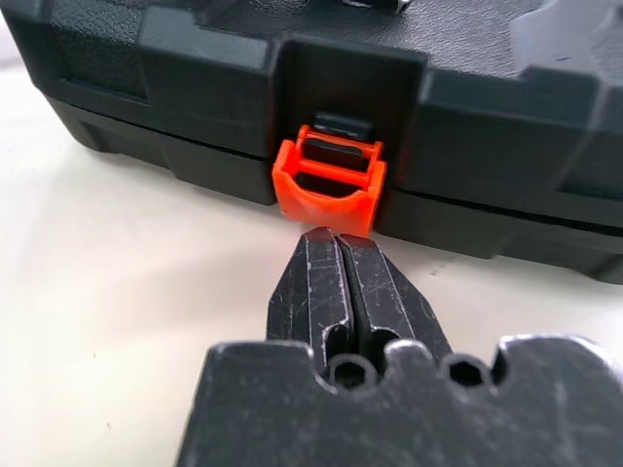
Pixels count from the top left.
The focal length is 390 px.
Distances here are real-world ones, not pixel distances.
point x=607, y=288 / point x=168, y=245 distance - 137 millimetres
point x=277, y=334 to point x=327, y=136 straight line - 55 millimetres
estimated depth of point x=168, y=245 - 128 millimetres
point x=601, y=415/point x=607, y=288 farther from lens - point x=607, y=288
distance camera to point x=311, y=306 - 65 millimetres
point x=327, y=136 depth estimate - 98 millimetres
